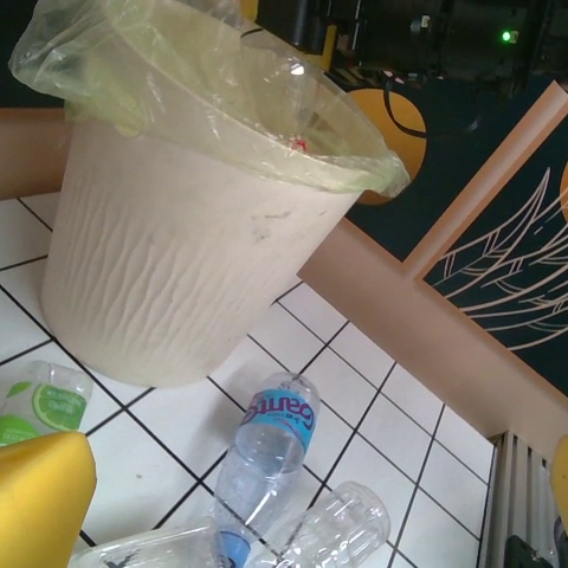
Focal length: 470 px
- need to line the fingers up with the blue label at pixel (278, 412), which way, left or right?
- Going by the photo, left.
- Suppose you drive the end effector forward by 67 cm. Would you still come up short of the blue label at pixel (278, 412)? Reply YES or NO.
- NO
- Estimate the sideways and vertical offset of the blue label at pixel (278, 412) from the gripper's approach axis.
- It's 3.9 cm left and 23.7 cm down.
